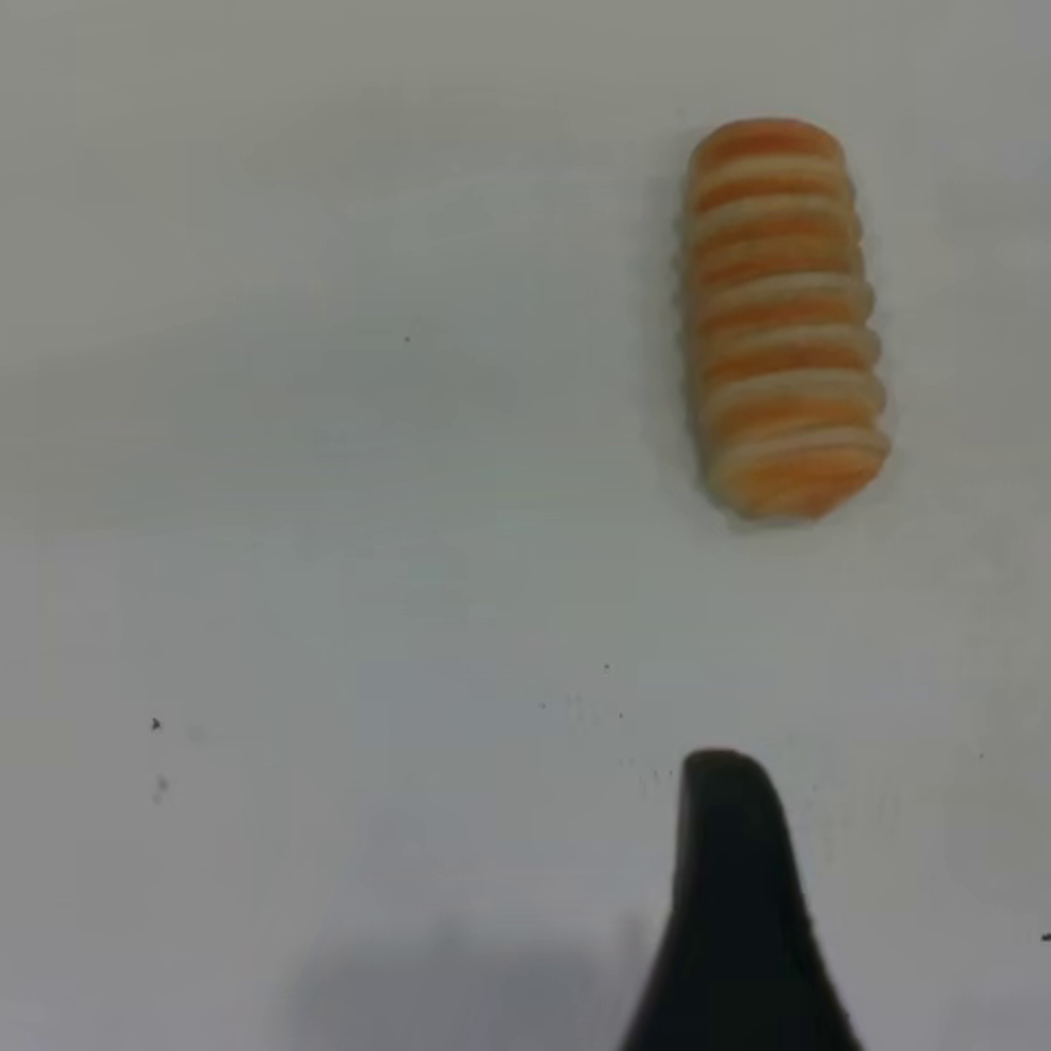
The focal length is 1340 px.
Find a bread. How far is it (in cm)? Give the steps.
Location: (782, 320)
Edges: (757, 119), (798, 520)
Size in pixels = sqrt((798 - 757)**2 + (520 - 119)**2) = 403 px
Real size ~ 14.7 cm
Depth = focal length * real size / size in pixels = 1340 * 14.7 / 403 = 48.9 cm
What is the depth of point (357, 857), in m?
0.438
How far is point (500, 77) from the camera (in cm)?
52.9
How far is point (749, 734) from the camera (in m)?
0.449
